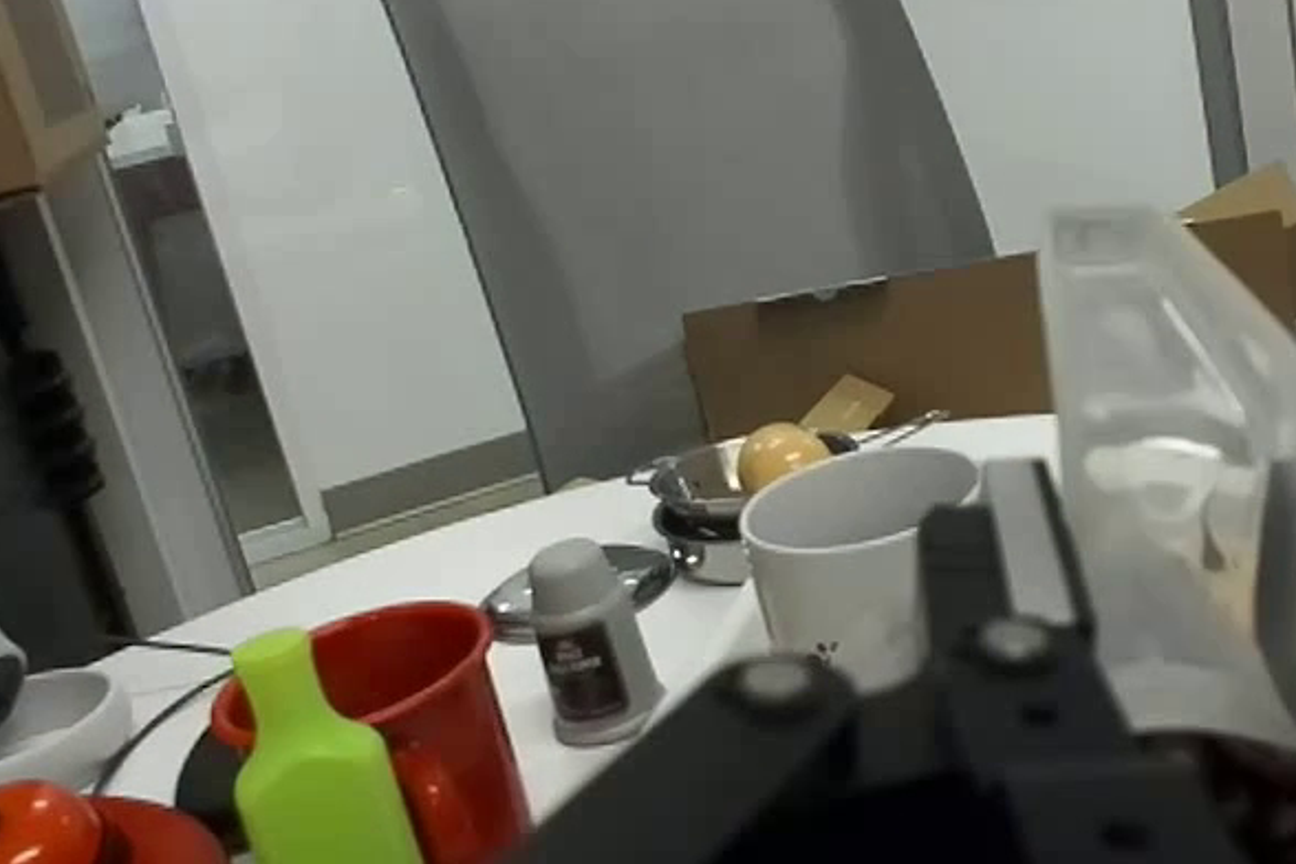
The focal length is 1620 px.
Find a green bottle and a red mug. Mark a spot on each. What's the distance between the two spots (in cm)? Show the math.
Green bottle: at (320, 796), depth ≈ 45.5 cm
Red mug: at (397, 653), depth ≈ 56.0 cm
Difference in the image plane ≈ 2.5 cm
Depth difference = 56.0 − 45.5 = 10.5 cm
Total distance = √(difference in the image plane² + depth difference²) = √(2.5² + 10.5²) = 10.8 cm
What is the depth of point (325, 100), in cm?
207.3
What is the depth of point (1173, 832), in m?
0.098
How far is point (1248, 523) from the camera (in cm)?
15.8
